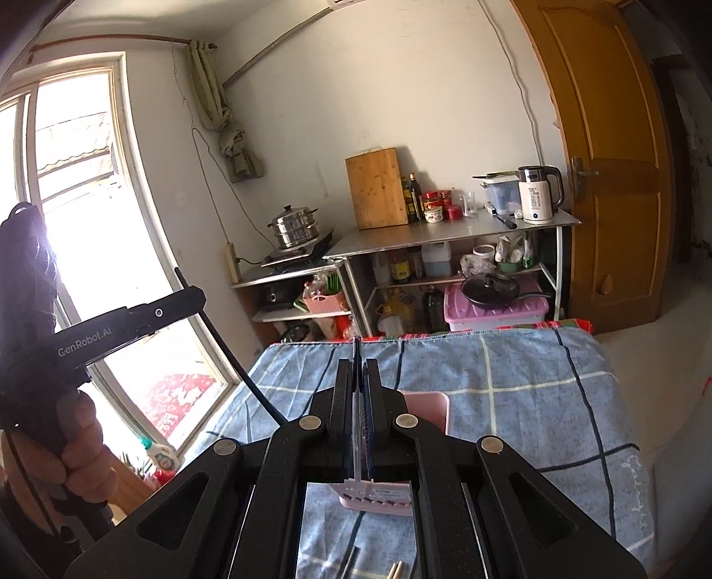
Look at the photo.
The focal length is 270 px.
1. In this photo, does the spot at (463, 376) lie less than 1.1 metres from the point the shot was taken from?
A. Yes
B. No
A.
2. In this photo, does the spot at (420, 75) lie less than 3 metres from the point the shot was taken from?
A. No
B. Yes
B.
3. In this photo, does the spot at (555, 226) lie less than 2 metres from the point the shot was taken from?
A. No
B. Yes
B.
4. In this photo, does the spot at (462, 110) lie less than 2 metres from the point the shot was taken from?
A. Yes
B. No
A.
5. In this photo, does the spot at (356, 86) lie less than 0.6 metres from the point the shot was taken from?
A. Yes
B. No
B.
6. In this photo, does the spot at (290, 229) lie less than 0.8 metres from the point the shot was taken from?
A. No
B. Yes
A.
